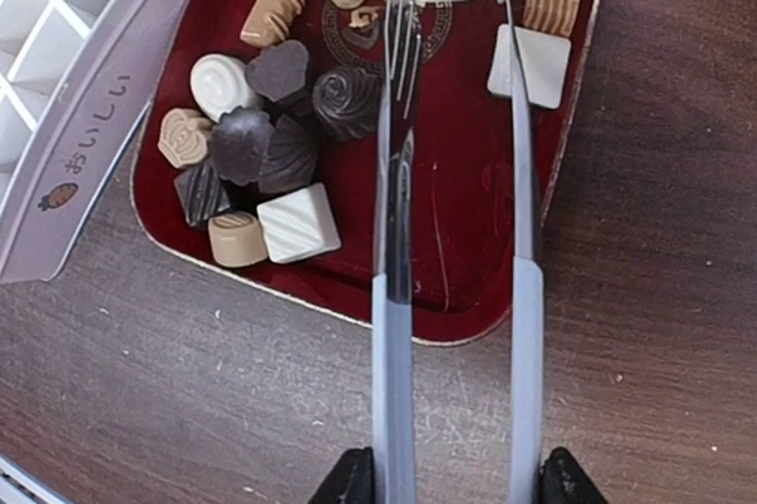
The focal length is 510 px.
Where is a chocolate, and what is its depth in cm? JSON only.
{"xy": [347, 94], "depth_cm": 18.1}
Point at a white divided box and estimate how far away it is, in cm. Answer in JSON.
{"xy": [52, 159], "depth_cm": 16.7}
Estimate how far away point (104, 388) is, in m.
0.205
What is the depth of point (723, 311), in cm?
18.9
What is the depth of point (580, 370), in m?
0.192
